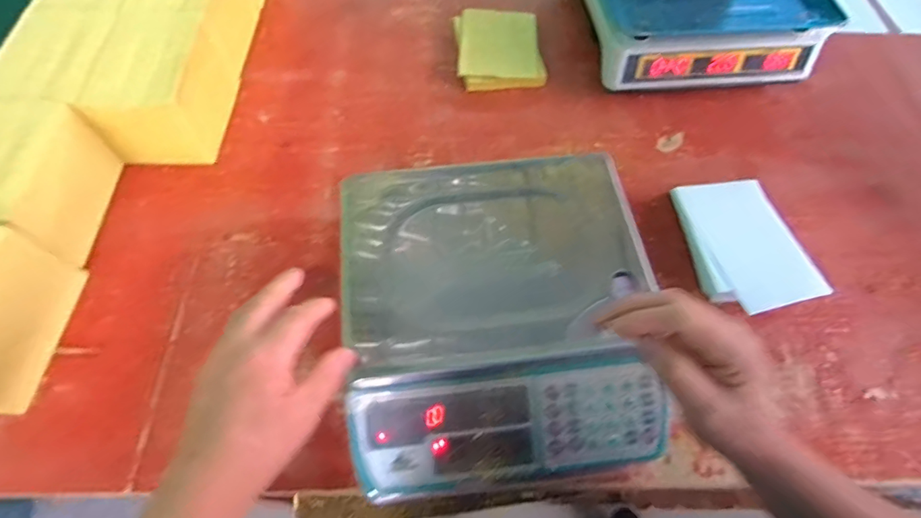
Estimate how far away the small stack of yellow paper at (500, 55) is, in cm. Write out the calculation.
Edges: (456, 66), (545, 66)
Actual span ≈ 14.0 cm
Span in pixels = 545 - 456 = 89 px
Focal length ≈ 490 px
Depth = focal length * actual span / span in pixels = 490 * 14.0 / 89 = 77.1 cm
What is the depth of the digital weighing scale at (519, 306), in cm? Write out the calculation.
Edges: (497, 161), (497, 489)
Actual span ≈ 32.3 cm
Span in pixels = 489 - 161 = 328 px
Depth = focal length * actual span / span in pixels = 490 * 32.3 / 328 = 48.3 cm
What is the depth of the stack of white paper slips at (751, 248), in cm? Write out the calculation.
Edges: (725, 181), (768, 311)
Actual span ≈ 16.9 cm
Span in pixels = sqrt((768 - 725)^2 + (311 - 181)^2) = 137 px
Depth = focal length * actual span / span in pixels = 490 * 16.9 / 137 = 60.4 cm
